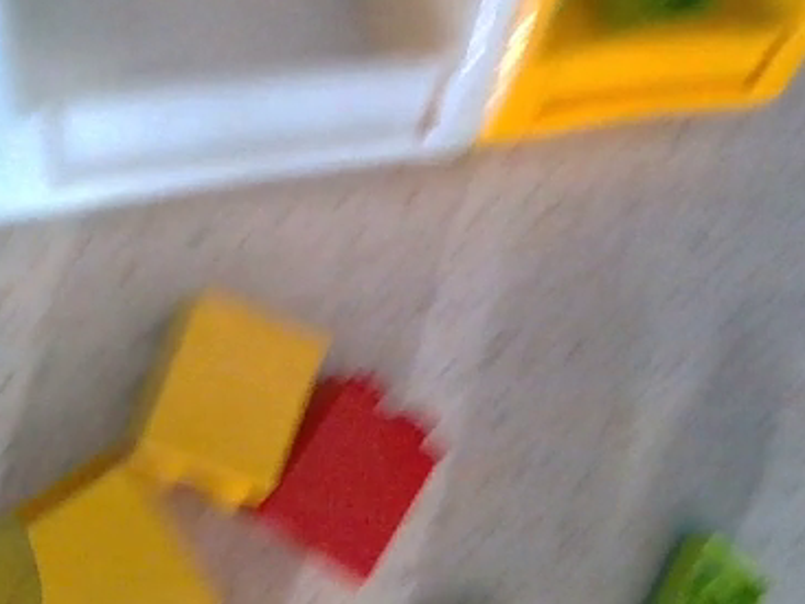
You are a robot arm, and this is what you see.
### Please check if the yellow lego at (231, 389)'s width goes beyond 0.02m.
Yes.

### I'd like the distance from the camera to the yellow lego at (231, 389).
19.0cm.

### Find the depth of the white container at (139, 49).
21.8cm.

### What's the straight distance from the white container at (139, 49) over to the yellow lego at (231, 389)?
9.2cm.

